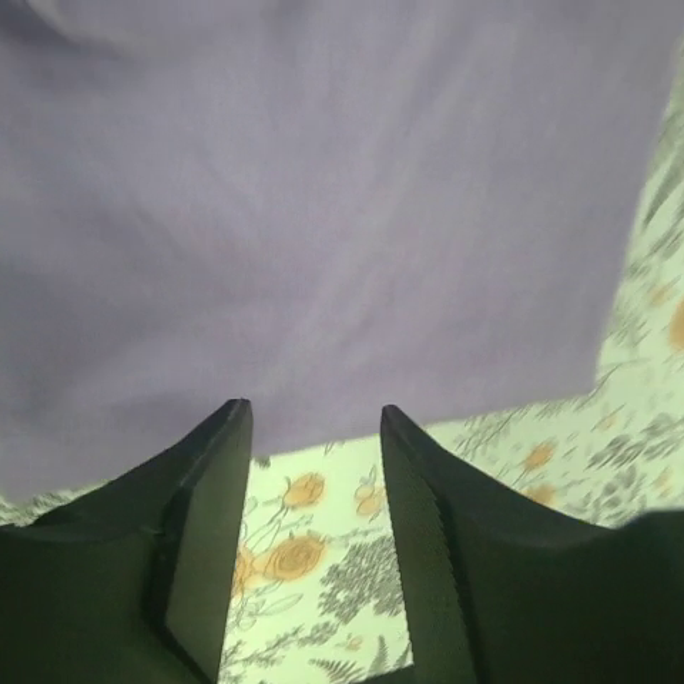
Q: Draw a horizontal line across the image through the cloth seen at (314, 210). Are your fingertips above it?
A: no
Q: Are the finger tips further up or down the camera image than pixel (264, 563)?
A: up
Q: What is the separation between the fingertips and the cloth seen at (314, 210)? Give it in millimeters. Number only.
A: 67
